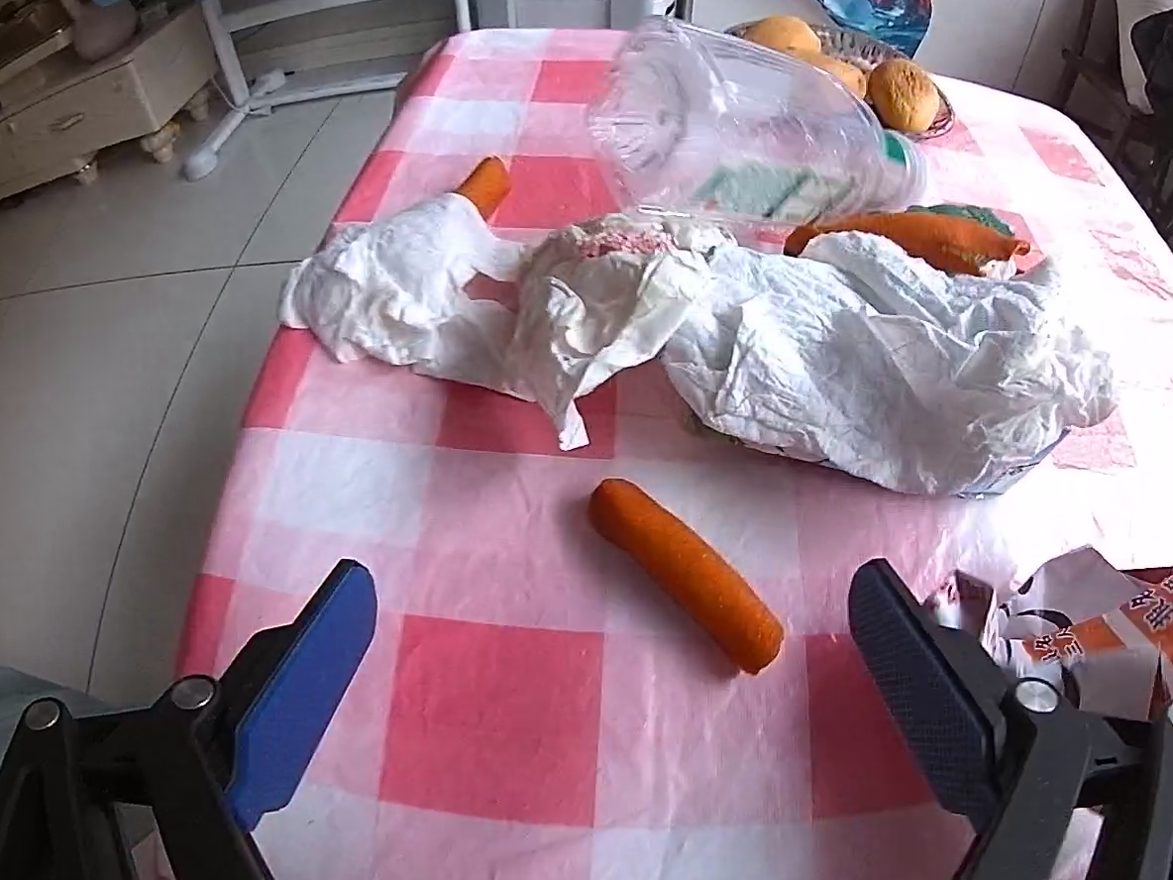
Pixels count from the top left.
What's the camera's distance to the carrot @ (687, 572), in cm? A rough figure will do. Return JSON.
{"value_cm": 15}
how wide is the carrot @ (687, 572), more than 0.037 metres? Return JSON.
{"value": false}
